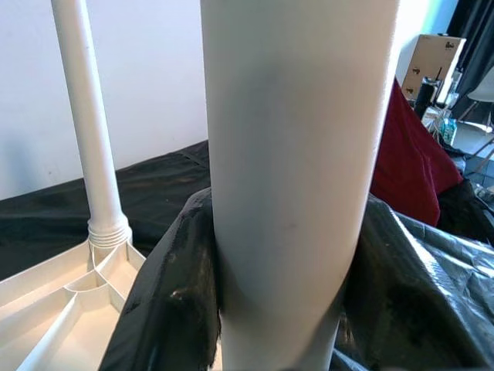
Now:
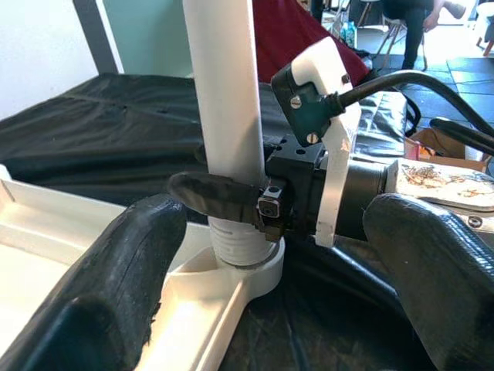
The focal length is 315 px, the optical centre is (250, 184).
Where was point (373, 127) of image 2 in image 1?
[465, 294]
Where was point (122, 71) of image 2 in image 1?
hidden
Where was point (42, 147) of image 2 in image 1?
[158, 208]
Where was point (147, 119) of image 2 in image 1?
hidden
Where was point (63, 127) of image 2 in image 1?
[177, 189]
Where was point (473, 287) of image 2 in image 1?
on the gripper
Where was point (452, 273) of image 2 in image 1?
on the gripper
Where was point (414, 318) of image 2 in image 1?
on the gripper
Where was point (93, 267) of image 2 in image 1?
on the gripper
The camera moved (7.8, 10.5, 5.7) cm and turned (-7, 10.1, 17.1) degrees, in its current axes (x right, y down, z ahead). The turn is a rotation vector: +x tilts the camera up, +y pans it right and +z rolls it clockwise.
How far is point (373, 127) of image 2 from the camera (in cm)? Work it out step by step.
Same point in image 1: (465, 294)
Lens distortion: small
With the camera's turn undone = (465, 294) rotated by (7, -10.1, -17.1) degrees = (403, 193)
Shift in y = 193 - 127 = 66 px
Pixels from centre = 193 - 184 = 9 px
Depth = (focal length * move down - pixels from centre * move ahead) / shift = (315 * 10.5 - 9 * 5.7) / 66 = (3307.5 - 51.3) / 66 = 3256.2 / 66 = 49.3 cm
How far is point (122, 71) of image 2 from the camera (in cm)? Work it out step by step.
Same point in image 1: hidden, so can't triangulate
Depth by eye ~ 90.4 cm
